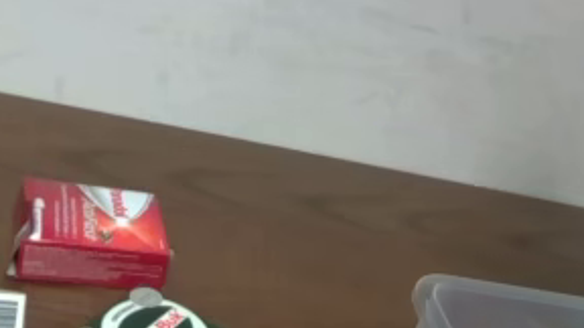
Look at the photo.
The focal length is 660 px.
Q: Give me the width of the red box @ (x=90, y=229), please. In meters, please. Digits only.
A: 0.086
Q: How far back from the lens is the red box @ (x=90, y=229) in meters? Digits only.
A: 0.385
